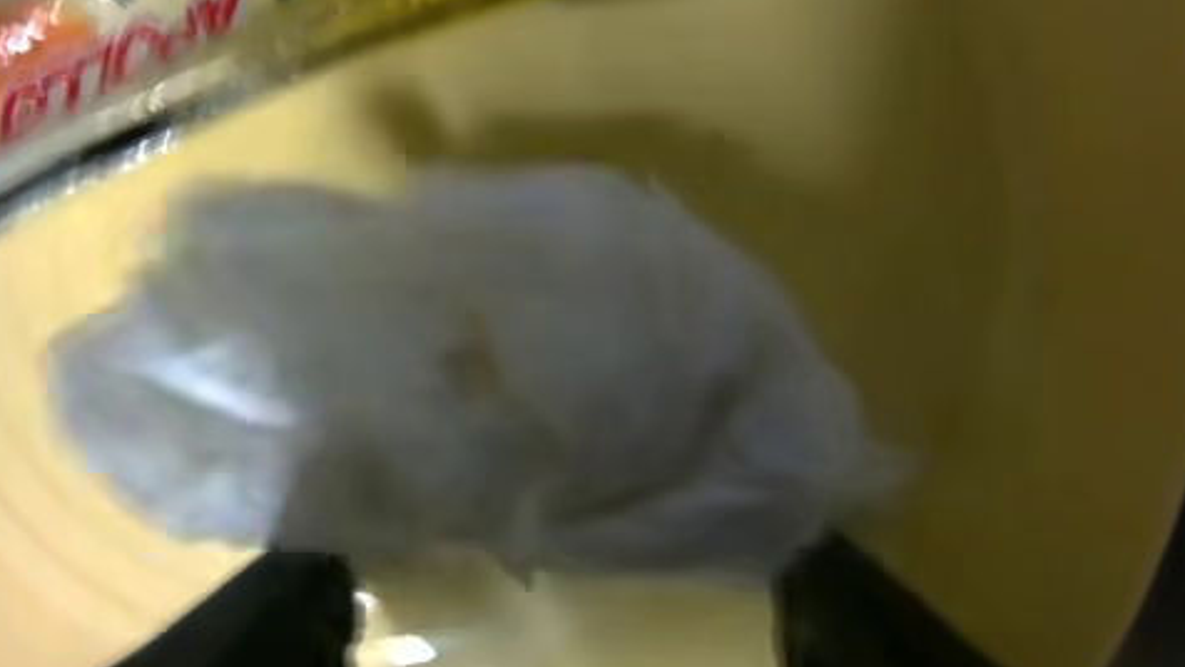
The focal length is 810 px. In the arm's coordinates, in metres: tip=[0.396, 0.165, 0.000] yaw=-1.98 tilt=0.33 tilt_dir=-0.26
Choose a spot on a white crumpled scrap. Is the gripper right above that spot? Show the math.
White crumpled scrap: pixel (491, 374)
Going straight down, the gripper lands at: (555, 576)
Offset right in the image ≈ -0.007 m
Offset up in the image ≈ 0.025 m
Image right, in the arm's axes = (cos(yaw), sin(yaw)) = (cos(-1.98), sin(-1.98)) = (-0.398, -0.917)
Image up, in the arm's axes = (-sin(yaw), cos(yaw)) = (0.917, -0.398)
Move = offset right × image right + offset up × image up = -0.007 × (-0.398, -0.917) + 0.025 × (0.917, -0.398) = (0.026, -0.004) m
Target = tip + move = (0.396, 0.165) + (0.026, -0.004) = (0.422, 0.161) m
Distance to move = √(0.026² + (-0.004)²) = 0.026 m
Lined up (within 0.02 m)? 0.026 ≥ 0.02, so no
